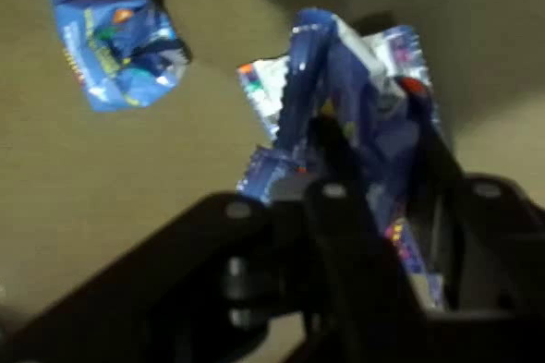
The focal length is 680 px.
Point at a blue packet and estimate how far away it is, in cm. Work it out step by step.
Pixel: (124, 46)
Opposite edges: (64, 52), (157, 6)
Size in the image = √((157 - 64)² + (52 - 6)²) = 104 px
Real size ≈ 4.3 cm
Distance from the camera = focal length × real size / size in the image = 680 × 4.3 / 104 = 28.1 cm
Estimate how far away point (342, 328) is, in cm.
8.5
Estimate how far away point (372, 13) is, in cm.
24.4
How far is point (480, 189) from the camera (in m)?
0.13
